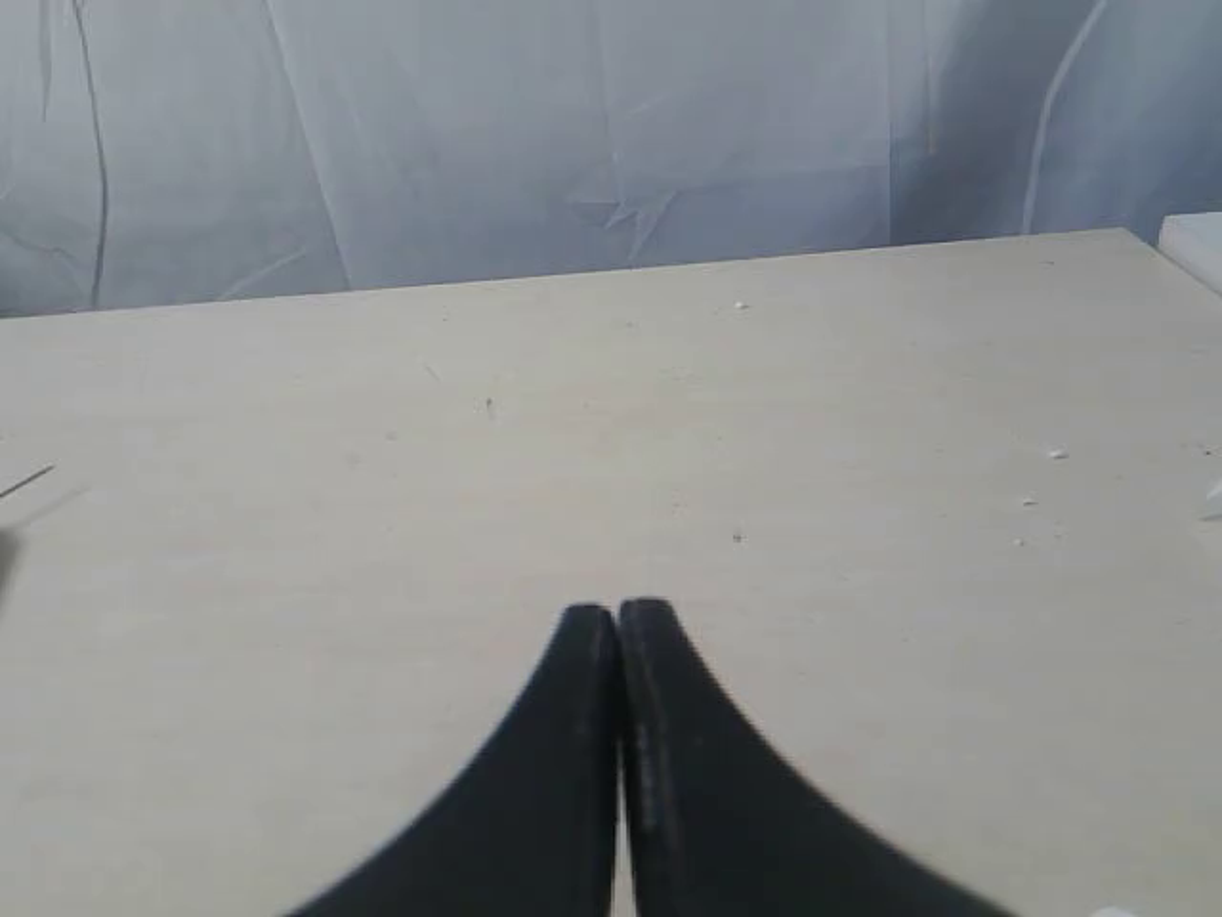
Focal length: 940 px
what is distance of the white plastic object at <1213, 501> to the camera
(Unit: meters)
0.414

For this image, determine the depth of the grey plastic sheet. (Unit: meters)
0.798

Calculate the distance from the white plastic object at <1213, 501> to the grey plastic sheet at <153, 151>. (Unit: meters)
0.795

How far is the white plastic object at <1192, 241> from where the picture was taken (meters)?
0.651

